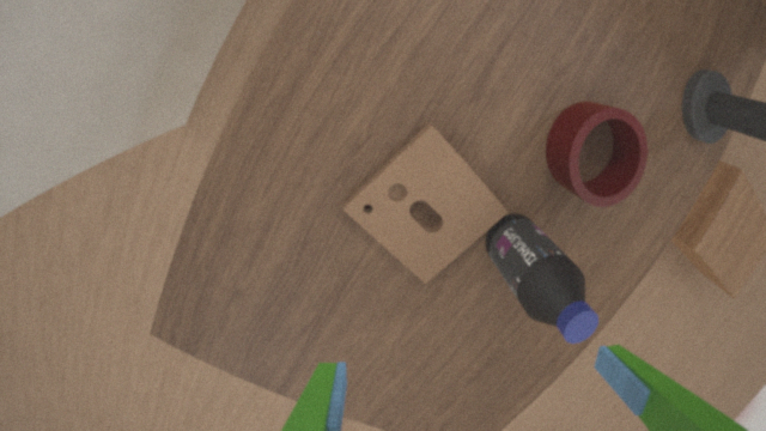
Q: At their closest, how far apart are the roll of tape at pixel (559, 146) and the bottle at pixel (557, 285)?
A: Approx. 4.8 centimetres.
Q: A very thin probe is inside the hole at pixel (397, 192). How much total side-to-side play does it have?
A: Approx. 1.8 centimetres.
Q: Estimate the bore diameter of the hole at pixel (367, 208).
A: Approx. 0.9 centimetres.
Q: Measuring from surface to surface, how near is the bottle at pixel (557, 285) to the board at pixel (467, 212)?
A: Approx. 0.6 centimetres.
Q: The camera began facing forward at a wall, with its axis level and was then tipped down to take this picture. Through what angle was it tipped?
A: Approx. 68°.
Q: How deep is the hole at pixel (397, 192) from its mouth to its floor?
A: Approx. 0.7 centimetres.
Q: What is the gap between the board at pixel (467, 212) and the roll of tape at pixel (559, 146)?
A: Approx. 6.1 centimetres.
